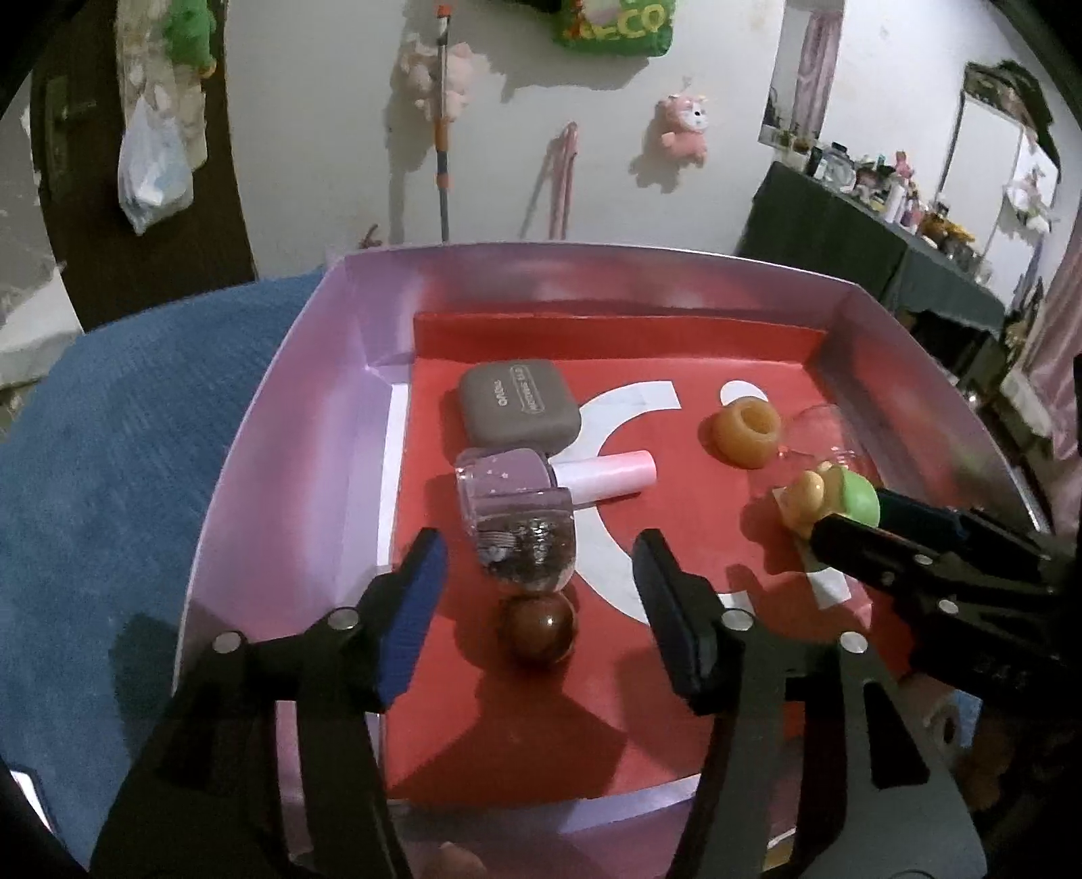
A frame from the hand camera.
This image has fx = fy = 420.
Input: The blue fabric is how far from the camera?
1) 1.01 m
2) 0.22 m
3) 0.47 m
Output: 2
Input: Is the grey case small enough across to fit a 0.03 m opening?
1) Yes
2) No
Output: 2
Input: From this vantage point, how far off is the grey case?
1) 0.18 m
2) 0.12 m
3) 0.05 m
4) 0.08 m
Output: 1
